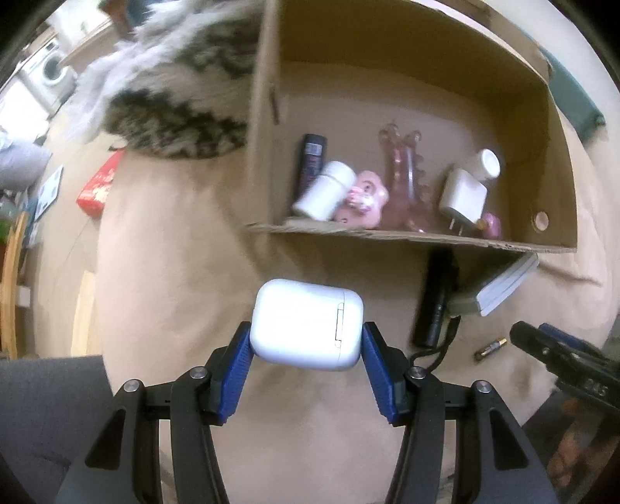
Of the pink charm at column 360, row 209 and the white charger at column 302, row 324, is the white charger at column 302, row 324 the one that isn't nearer the camera? -> no
Treating the image as a 2D array with row 0 at the bottom, is the pink charm at column 360, row 209 in a lower-numbered row than the white charger at column 302, row 324? -> no
